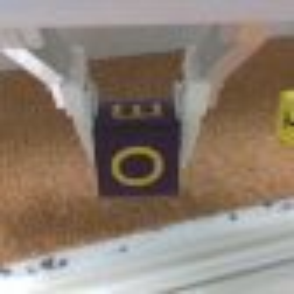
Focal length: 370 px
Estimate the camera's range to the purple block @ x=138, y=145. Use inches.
From the viewpoint of this photo, the purple block @ x=138, y=145 is 6.2 inches away.
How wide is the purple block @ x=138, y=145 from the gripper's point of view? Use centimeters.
For the purple block @ x=138, y=145, the width is 3.5 centimeters.
